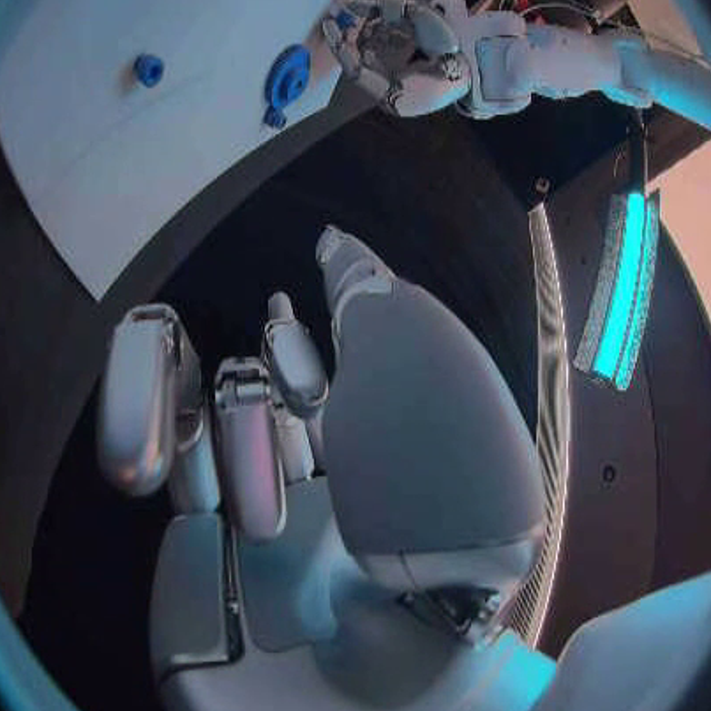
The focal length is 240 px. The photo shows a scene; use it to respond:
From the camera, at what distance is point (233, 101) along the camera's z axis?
14.3 cm

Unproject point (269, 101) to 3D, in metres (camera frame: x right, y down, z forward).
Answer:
(-0.090, -0.209, 0.178)

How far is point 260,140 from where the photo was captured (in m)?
0.23

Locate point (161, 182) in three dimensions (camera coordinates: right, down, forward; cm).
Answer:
(-15.8, -10.9, 13.1)

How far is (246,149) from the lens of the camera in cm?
21.3

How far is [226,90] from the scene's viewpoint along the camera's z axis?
0.13 m

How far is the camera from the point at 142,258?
163 mm

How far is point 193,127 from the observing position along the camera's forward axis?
12.5 cm

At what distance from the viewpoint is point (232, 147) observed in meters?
0.19

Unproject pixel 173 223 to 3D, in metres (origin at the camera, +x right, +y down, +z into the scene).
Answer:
(-0.184, -0.104, 0.181)

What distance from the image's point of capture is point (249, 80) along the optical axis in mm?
139

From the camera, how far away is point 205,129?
13.9cm
